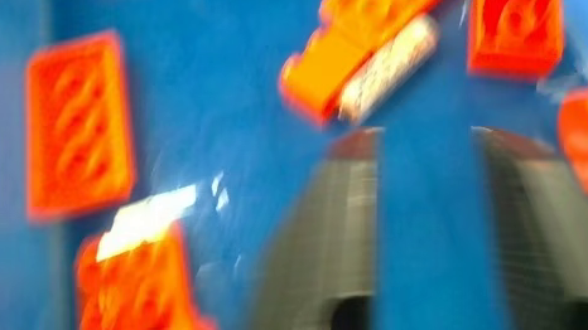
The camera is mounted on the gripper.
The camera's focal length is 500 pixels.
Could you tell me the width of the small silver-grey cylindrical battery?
around 1.5 centimeters

